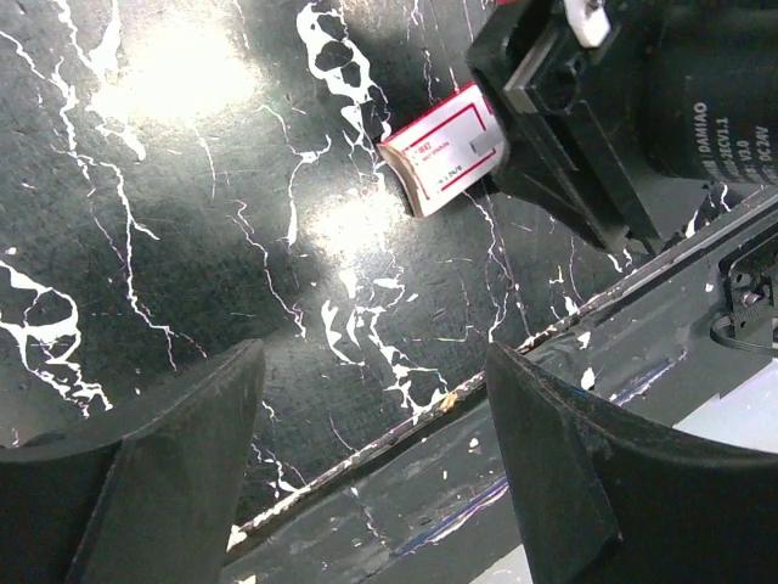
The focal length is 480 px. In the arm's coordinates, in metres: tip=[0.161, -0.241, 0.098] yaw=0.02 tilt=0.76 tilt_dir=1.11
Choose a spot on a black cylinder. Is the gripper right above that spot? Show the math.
Black cylinder: pixel (709, 114)
Where the gripper would land: (304, 298)
Offset right in the picture ≈ 0.067 m
Offset up in the picture ≈ 0.069 m
Picture right, in the arm's axes = (cos(yaw), sin(yaw)) = (cos(0.02), sin(0.02)) = (1.000, 0.020)
Picture up, in the arm's axes = (-sin(yaw), cos(yaw)) = (-0.020, 1.000)
Move = offset right · picture right + offset up · picture up = 0.067 · (1.000, 0.020) + 0.069 · (-0.020, 1.000) = (0.066, 0.070) m
New position = tip + move = (0.161, -0.241) + (0.066, 0.070) = (0.227, -0.171) m
Distance to move = √(0.066² + 0.070²) = 0.096 m
Lined up (within 0.02 m)? 0.096 ≥ 0.02, so no
